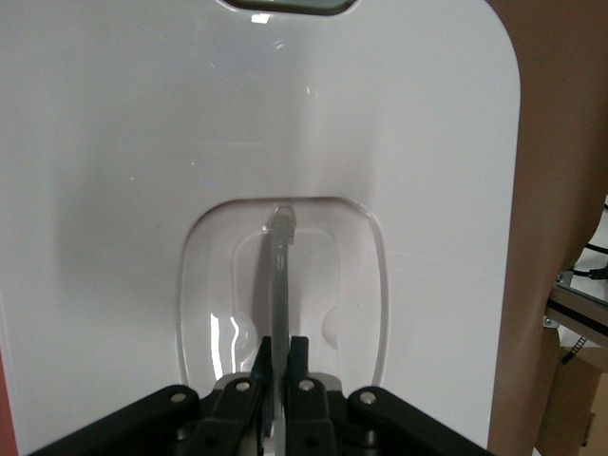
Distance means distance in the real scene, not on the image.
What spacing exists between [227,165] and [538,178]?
437mm

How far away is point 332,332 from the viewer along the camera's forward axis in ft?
0.552

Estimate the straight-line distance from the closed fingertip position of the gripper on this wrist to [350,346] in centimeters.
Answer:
3.3

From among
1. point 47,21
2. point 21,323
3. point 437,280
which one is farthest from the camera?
point 437,280

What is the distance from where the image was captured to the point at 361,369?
17.5cm

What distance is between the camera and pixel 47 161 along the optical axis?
0.134 meters

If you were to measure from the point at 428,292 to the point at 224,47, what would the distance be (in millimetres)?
138

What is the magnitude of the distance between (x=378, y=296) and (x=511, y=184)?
0.267ft

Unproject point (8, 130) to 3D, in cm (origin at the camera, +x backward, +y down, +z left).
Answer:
(-12.8, -3.6, 10.5)

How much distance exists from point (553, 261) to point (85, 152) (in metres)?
0.524

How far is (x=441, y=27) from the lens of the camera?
14.8 cm

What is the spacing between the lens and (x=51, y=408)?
0.505 feet

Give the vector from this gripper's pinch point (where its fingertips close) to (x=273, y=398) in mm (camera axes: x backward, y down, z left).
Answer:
(30, -1, 2)

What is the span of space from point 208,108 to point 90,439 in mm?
115

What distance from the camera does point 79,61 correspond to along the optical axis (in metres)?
0.129

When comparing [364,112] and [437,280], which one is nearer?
[364,112]

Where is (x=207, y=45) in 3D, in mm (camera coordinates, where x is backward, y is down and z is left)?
(-137, -70, 37)

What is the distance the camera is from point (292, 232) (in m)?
0.156

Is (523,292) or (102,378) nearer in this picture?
(102,378)

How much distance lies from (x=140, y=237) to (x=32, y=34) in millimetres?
78

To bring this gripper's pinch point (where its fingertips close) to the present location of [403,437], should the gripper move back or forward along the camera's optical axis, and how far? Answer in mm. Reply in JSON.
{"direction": "back", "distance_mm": 71}

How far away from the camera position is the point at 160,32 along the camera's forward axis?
13.3cm

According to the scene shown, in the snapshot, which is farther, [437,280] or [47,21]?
[437,280]

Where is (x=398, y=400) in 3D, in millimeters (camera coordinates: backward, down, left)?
(-109, 50, -27)

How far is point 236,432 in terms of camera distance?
0.089m

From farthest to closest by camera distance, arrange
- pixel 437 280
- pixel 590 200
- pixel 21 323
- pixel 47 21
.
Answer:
pixel 590 200 > pixel 437 280 > pixel 21 323 > pixel 47 21

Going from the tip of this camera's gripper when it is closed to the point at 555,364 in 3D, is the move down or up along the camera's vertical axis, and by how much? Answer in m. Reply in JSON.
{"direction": "down", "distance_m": 0.120}
